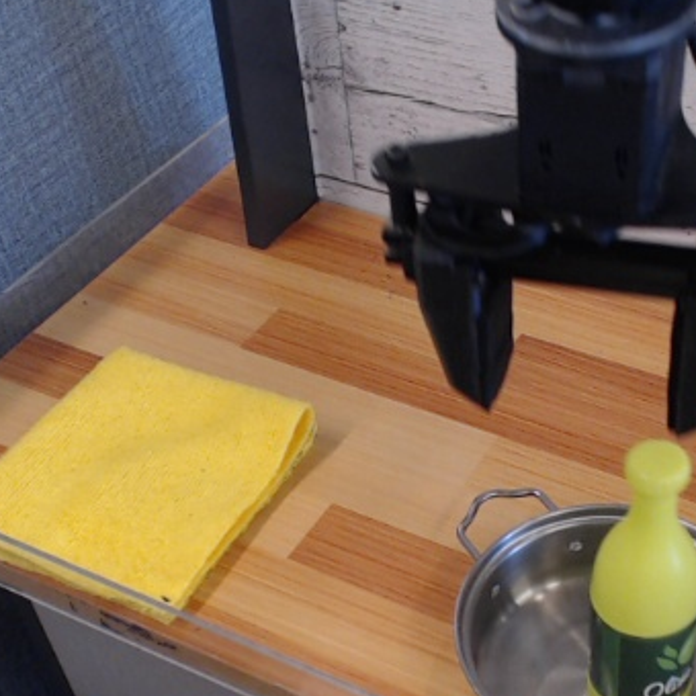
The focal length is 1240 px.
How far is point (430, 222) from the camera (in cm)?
29.1
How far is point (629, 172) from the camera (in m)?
0.259
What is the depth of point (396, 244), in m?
0.300
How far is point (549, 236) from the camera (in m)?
0.294
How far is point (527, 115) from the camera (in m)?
0.255
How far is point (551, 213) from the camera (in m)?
0.271
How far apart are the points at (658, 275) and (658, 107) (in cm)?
4.5
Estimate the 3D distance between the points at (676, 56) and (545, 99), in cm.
3.7
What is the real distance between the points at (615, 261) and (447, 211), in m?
0.041
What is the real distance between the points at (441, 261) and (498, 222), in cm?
2.0
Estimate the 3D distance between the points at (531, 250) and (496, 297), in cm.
2.8
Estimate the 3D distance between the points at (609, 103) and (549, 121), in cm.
1.4
